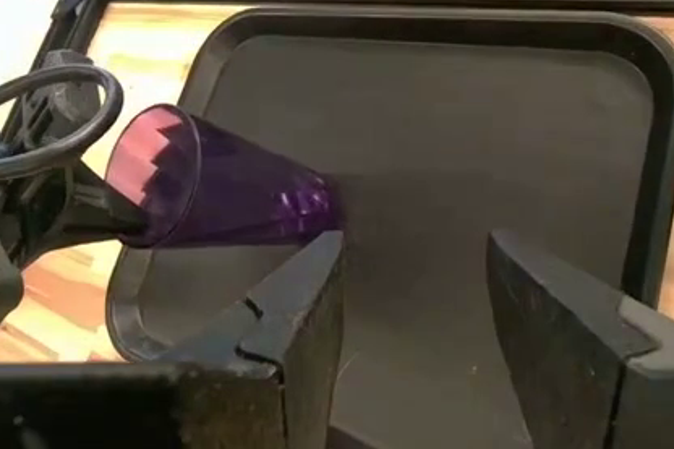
<question>If the purple cup gets towed away from the middle of the image, which side goes first, right or left?
1) right
2) left</question>
<answer>2)</answer>
<question>Which way, right or left, is the correct direction to pan the camera to centre the purple cup?
1) left
2) right</question>
<answer>1)</answer>
<question>Which side of the photo is the tray located at (483, 120) not on, right or left?
1) right
2) left</question>
<answer>2)</answer>
